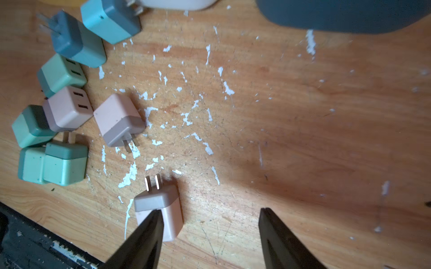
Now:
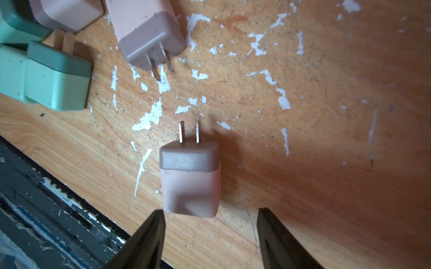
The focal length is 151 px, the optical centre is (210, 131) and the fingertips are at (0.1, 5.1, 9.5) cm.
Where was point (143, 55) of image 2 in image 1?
[118, 140]
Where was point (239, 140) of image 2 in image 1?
[188, 180]
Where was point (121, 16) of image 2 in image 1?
[103, 122]
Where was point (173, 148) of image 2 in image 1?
[142, 196]
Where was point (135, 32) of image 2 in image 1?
[111, 129]
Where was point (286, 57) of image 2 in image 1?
[203, 124]
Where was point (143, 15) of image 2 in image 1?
[115, 120]
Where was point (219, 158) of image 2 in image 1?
[175, 195]
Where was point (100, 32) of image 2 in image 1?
[92, 126]
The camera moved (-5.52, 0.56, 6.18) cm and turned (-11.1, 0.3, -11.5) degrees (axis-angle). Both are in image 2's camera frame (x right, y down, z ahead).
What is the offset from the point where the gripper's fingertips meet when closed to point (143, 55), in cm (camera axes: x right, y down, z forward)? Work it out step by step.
Same point in image 1: (118, 140)
Lens distortion: small, but non-square pixels can throw off triangulation
Estimated depth ≈ 10.6 cm
Right of the camera ≈ -4.7 cm
Down from the camera ≈ -4.9 cm
Offset = (right, down, depth) - fingertips = (-4.7, -4.9, 10.6) - (0.1, 5.1, 9.5) = (-4.8, -10.0, 1.1) cm
Between the fingers? no
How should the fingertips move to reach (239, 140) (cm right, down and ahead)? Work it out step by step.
Same point in image 1: (188, 180)
Lens distortion: small
Corrected for the turn = (188, 180) rotated by (11.1, -0.3, 11.5) degrees = (182, 144)
Parallax in x = 182 - 239 = -57 px
Pixels from centre = 182 - 210 = -28 px
Depth = (focal length * move right - pixels from centre * move ahead) / parallax = (151 * (-5.52) - (-28) * 6.18) / (-57) = (-833.52 - (-173.04)) / (-57) = -660.48 / (-57) = 11.6 cm
Right of the camera = (x - centre x) * depth / focal length = (239 - 210) * 11.6 / 151 = 2.2 cm
Down from the camera = (y - centre y) * depth / focal length = (140 - 131) * 11.6 / 151 = 0.7 cm
Offset = (right, down, depth) - fingertips = (2.2, 0.7, 11.6) - (0.1, 5.1, 9.5) = (2.1, -4.4, 2.1) cm
Between the fingers? no
